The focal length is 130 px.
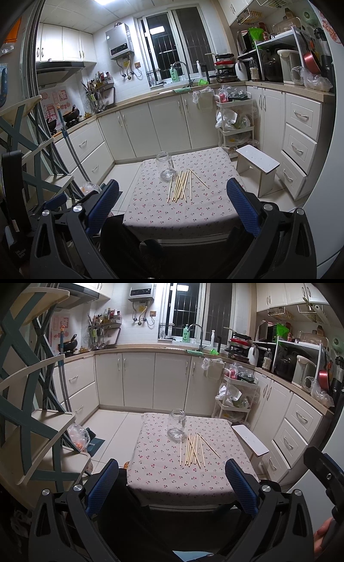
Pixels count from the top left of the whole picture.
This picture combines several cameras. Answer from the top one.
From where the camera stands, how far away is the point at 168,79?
6.101 feet

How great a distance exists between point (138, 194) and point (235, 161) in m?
1.07

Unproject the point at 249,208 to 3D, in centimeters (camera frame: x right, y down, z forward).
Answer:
(5.6, 4.8, 7.7)

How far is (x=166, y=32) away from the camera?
61.11 inches

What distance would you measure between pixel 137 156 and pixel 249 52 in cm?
193.7

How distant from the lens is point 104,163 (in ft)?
5.19

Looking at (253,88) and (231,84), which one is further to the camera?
(231,84)

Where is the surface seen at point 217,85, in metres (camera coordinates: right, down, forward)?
(0.455, -0.608, 1.221)

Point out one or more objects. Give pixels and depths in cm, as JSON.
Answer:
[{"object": "jar", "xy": [165, 167], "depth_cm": 65.3}, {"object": "chopsticks", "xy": [183, 187], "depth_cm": 57.0}]

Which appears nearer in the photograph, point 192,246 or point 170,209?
point 170,209

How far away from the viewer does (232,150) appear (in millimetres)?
1310

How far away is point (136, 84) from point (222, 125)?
142.3cm

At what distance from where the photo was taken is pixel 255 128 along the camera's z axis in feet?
4.02

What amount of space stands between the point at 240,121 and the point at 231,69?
0.72m

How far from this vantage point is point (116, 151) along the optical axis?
1.75 m

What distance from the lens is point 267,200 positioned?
0.75 m

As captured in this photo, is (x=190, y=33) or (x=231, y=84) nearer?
(x=231, y=84)

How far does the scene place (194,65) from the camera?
5.685 ft
